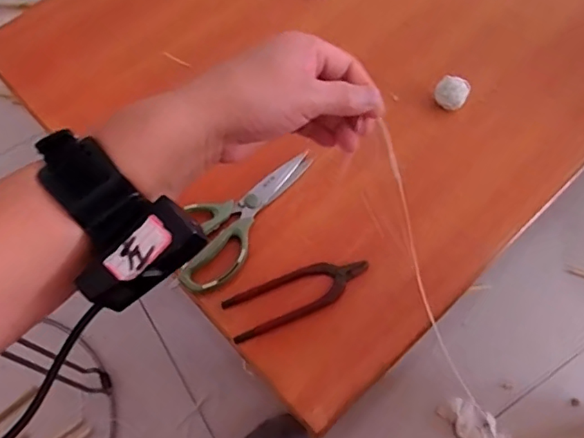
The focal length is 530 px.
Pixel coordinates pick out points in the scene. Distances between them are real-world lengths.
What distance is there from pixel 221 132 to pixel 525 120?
0.463 m

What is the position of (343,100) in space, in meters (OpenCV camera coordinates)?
(0.032, -0.073, 0.331)

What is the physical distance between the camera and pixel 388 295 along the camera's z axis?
1.788 feet

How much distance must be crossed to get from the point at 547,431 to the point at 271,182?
1.577 ft

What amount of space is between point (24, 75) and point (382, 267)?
23.79 inches

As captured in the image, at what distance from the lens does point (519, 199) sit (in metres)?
0.594

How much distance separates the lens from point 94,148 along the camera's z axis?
291 millimetres

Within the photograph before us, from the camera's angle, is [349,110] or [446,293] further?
[446,293]

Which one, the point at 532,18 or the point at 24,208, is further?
the point at 532,18

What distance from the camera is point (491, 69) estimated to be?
680mm

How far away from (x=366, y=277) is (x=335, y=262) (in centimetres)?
3.8

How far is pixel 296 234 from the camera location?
1.940 feet

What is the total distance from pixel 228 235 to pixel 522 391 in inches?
18.13

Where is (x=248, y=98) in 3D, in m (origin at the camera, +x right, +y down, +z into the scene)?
(-0.026, -0.071, 0.317)

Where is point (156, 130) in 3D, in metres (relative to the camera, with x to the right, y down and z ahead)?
(-0.076, -0.050, 0.300)

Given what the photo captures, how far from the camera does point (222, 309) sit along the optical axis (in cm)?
55.1

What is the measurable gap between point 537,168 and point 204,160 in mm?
439

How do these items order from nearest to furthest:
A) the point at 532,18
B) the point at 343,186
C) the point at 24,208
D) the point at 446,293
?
the point at 24,208, the point at 446,293, the point at 343,186, the point at 532,18

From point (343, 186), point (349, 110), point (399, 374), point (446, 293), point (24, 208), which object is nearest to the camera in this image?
point (24, 208)

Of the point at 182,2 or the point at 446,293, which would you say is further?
the point at 182,2

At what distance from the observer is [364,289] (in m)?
0.553

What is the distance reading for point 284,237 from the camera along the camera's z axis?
0.589 meters

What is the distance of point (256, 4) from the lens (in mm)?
783
